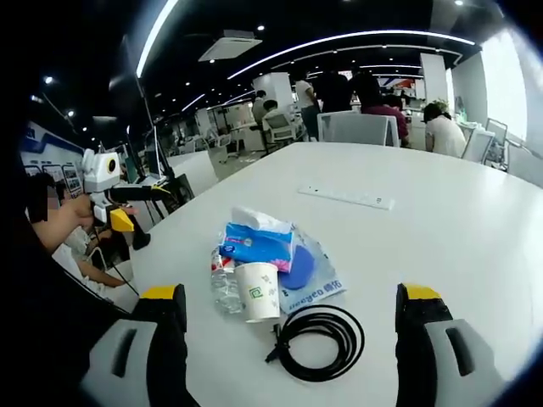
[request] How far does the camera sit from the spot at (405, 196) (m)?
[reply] 0.449 metres
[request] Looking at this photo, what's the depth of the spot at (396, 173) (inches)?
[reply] 22.6 inches
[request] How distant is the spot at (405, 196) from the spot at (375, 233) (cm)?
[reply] 19.8 centimetres
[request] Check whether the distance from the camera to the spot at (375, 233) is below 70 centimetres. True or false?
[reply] true
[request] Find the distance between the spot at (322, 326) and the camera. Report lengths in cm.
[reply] 22.1 centimetres
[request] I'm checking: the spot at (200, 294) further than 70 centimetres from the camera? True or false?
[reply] false
